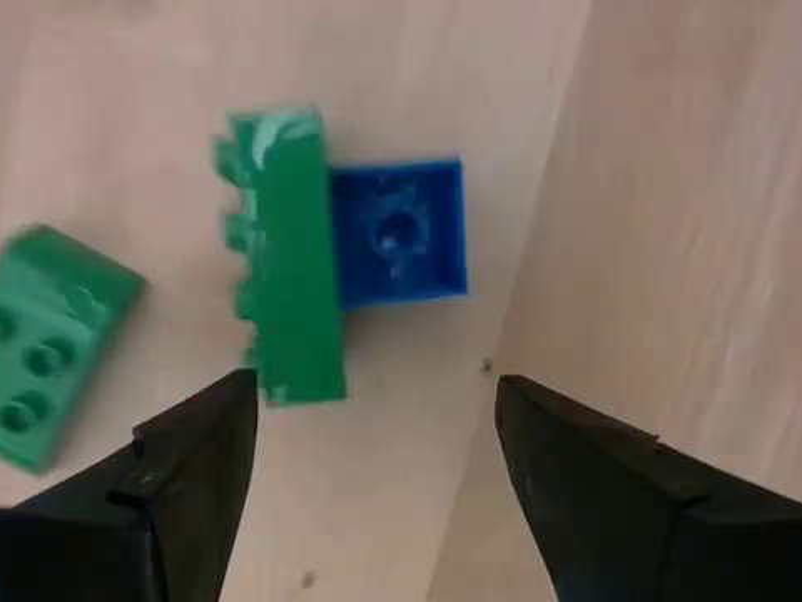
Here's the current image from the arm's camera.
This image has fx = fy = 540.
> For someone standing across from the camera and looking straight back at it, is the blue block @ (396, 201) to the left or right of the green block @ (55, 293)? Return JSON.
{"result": "left"}
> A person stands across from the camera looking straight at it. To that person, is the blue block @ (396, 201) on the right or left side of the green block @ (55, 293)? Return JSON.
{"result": "left"}
